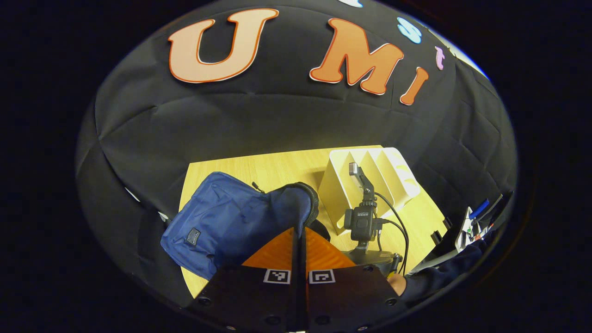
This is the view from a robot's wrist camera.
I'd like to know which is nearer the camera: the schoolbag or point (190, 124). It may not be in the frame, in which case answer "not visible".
The nearer one is the schoolbag.

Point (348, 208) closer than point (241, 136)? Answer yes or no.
Yes.

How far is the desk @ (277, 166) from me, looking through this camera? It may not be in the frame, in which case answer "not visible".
0.625 m.

